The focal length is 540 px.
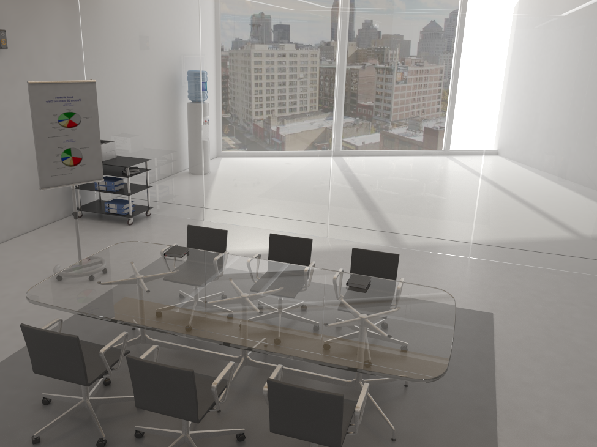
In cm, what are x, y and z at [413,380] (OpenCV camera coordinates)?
(65, 90, 310)

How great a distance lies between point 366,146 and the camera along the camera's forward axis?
690 centimetres

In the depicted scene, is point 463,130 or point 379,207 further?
point 379,207

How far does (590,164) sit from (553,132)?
1.80ft

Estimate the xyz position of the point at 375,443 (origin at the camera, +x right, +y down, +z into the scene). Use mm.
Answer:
(509, 1467, 3619)

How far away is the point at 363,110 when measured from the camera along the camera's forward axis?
6.78 metres

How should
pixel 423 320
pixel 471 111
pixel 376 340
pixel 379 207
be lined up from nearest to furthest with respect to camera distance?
1. pixel 376 340
2. pixel 423 320
3. pixel 471 111
4. pixel 379 207

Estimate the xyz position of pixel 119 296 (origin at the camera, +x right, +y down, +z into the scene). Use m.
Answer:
(-1.30, 0.53, 3.97)

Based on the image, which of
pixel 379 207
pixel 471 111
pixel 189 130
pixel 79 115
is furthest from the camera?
pixel 189 130

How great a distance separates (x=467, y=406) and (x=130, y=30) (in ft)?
20.9

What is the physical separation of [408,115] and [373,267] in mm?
2593

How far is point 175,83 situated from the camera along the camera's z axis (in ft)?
24.5

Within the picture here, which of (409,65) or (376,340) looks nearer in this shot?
(376,340)

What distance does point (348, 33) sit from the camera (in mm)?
6569

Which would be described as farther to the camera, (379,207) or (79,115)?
(379,207)

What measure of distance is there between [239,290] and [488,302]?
2929mm

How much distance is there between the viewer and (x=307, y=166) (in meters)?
7.23

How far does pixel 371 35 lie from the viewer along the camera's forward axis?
649 centimetres

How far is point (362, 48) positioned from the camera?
6.57 meters

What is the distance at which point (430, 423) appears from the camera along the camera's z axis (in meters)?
3.83

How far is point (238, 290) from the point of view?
413cm

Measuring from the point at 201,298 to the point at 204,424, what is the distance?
0.87 meters

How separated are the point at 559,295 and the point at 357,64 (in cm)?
355
